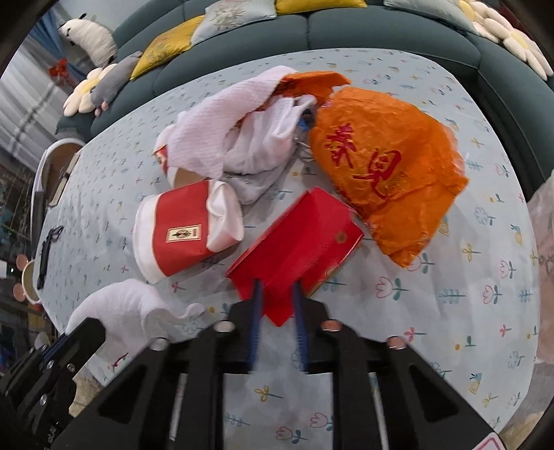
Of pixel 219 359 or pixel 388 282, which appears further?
pixel 388 282

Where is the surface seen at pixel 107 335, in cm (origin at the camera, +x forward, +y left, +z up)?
(8.8, 10.4, -6.3)

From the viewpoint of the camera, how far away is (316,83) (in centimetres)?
16.0

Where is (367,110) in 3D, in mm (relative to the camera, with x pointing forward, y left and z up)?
(111, -56, 78)

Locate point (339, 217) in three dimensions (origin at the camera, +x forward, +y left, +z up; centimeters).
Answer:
(12.1, -3.6, 0.9)

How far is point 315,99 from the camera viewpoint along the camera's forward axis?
0.165 m

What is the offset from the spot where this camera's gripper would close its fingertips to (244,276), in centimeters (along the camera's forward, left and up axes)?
(0.6, 2.3, 0.8)

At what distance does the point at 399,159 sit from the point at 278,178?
0.106m

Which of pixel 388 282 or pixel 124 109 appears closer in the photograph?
pixel 388 282

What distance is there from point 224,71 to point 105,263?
394 millimetres

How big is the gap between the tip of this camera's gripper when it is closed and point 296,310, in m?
0.038

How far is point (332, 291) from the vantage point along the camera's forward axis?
141mm

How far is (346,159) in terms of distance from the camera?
0.445 ft

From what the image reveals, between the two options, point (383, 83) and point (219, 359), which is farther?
point (383, 83)

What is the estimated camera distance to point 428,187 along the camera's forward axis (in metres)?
0.087

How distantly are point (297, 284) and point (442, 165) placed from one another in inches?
3.83

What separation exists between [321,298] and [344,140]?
11.0cm

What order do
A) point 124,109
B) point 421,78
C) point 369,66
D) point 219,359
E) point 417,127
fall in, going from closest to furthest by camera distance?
point 219,359 → point 417,127 → point 421,78 → point 369,66 → point 124,109

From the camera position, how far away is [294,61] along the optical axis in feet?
0.897

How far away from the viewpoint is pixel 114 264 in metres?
0.213

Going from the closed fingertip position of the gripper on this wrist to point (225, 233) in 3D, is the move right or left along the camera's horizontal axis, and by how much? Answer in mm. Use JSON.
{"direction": "left", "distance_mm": 38}

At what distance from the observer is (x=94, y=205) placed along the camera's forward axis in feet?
0.950

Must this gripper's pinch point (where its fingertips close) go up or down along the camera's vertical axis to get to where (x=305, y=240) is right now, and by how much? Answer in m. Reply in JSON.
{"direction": "up", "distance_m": 0.032}

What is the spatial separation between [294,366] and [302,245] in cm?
8.5

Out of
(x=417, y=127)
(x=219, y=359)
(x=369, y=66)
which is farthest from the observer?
(x=369, y=66)

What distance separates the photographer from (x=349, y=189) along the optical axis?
144 millimetres

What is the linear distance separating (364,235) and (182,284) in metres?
0.157
